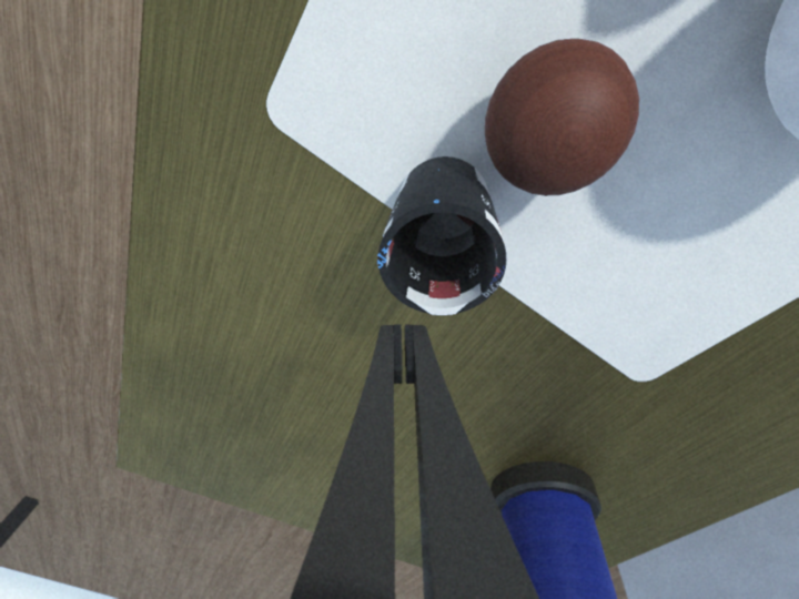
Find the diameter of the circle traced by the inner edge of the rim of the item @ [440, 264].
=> 4.3 cm.
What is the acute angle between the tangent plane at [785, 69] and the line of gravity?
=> 5 deg.
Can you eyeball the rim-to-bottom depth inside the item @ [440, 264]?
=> 6.2 cm.
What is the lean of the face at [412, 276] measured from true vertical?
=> 1 deg.
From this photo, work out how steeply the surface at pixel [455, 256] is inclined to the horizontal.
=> 88 deg.
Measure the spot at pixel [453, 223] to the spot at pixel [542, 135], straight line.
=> 7.9 cm.
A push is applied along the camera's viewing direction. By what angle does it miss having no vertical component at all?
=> 54 deg.
